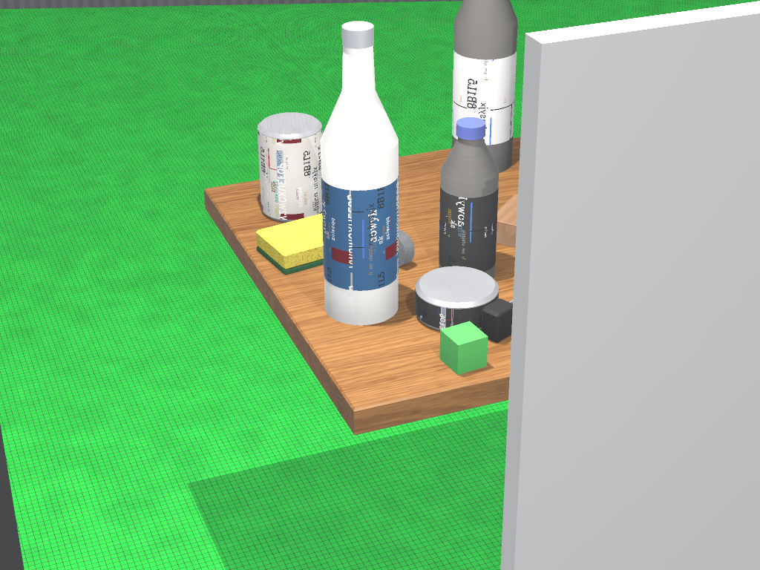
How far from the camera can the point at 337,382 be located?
4.335ft

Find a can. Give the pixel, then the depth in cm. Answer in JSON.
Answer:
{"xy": [290, 165], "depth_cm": 158.3}

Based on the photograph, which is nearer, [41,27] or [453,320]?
[453,320]

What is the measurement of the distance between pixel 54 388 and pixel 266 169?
991mm

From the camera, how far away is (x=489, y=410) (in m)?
2.363

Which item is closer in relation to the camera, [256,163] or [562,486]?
[562,486]

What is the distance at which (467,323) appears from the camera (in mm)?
1351

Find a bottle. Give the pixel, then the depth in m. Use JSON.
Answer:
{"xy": [360, 193], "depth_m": 1.343}

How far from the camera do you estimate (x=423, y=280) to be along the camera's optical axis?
1.423 m

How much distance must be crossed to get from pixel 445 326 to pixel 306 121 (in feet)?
1.128

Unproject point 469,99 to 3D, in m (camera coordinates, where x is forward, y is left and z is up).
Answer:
(1.693, -0.108, 0.225)

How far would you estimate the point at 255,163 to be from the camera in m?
3.272

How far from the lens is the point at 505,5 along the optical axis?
1.651m

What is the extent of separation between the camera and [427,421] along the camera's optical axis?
2335 mm

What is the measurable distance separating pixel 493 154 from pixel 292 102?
1947mm

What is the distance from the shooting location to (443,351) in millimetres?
1346

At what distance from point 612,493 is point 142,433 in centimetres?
146.4

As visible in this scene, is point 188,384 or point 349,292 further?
point 188,384

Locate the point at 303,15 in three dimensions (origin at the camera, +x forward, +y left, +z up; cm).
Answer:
(423.9, 23.3, 81.6)
